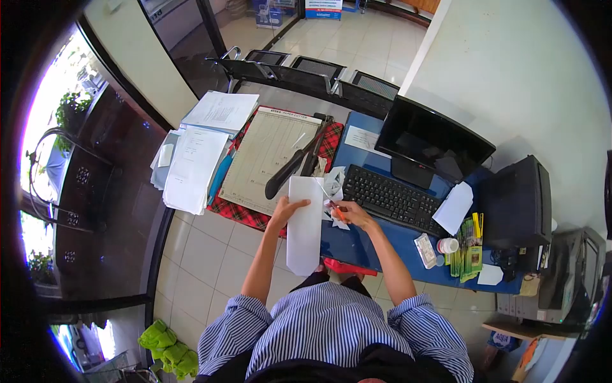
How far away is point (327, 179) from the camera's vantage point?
0.70 m

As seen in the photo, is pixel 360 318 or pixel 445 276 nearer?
pixel 360 318

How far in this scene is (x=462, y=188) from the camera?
669 mm

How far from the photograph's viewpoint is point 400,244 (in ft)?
2.11

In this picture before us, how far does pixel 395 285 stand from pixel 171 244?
1785mm

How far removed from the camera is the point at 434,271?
2.047ft

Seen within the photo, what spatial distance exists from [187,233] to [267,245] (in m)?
1.35

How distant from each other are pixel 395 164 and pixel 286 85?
3.839ft

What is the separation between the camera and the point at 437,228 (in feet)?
2.14

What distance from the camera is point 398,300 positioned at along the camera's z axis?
391mm

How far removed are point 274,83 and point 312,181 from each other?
1.32m

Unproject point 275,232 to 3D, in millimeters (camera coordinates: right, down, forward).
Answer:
(-116, 97, 487)

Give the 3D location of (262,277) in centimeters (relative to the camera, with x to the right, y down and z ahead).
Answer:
(-14.1, 19.9, 42.2)

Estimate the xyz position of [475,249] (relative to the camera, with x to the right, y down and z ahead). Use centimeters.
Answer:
(60.7, 21.8, 56.9)

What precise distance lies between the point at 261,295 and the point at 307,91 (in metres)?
1.44

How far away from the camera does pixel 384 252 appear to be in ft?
1.50

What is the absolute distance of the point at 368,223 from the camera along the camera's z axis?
502mm

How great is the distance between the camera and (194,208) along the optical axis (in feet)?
2.01

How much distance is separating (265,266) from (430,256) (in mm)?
568

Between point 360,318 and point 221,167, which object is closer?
point 360,318
